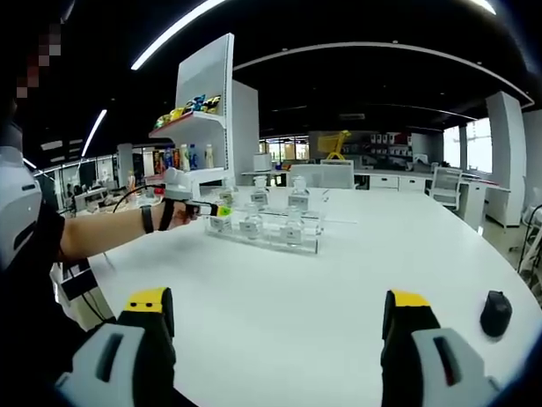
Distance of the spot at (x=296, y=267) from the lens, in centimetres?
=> I'd say 34.6 cm.
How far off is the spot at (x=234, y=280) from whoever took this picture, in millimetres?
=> Roughly 312 mm from the viewpoint.
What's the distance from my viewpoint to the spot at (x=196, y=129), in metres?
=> About 1.291 m from the camera.
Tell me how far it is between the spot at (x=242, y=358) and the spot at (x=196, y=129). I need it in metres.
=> Straight line: 1.468 m.
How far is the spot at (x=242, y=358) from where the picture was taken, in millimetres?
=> It's roughly 154 mm from the lens.
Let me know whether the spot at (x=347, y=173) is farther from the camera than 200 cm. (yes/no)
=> no
